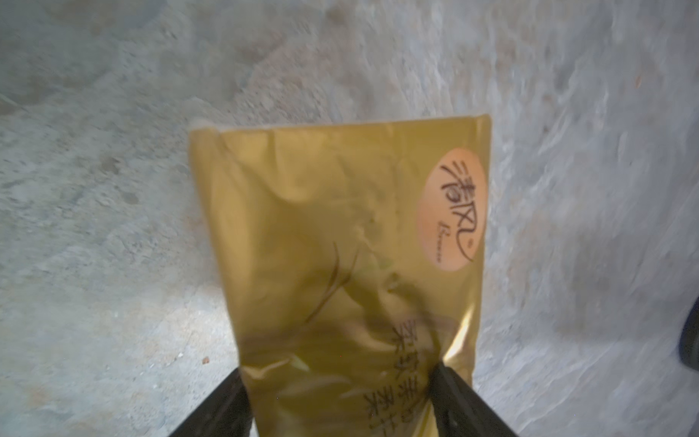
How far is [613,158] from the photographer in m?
0.180

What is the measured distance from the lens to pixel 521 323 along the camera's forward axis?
0.607 ft

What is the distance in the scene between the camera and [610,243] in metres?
0.197

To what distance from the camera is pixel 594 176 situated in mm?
178

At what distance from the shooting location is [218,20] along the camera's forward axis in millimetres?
101

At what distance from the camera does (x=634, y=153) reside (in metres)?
0.186

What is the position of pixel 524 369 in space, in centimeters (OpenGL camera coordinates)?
(13.7, -11.1, -19.7)

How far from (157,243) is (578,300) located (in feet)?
0.926

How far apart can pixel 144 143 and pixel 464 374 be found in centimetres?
14.1

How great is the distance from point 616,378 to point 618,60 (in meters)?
0.263

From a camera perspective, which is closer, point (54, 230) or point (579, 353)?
point (54, 230)

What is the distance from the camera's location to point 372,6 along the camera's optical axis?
0.381 ft

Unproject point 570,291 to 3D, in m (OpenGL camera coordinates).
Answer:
(0.169, -0.053, -0.195)

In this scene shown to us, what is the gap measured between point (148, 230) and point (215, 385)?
7.8 cm

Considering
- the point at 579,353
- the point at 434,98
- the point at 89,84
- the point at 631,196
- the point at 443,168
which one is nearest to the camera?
the point at 443,168

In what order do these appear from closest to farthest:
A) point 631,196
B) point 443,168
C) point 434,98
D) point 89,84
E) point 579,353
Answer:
point 443,168 → point 89,84 → point 434,98 → point 631,196 → point 579,353

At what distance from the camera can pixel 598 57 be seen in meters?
0.159

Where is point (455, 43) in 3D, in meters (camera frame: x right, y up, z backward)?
(0.053, 0.081, -0.131)

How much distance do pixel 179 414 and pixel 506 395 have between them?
0.223 m

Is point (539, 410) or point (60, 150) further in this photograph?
point (539, 410)

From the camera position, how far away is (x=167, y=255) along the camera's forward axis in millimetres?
109

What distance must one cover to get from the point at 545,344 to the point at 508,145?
154mm
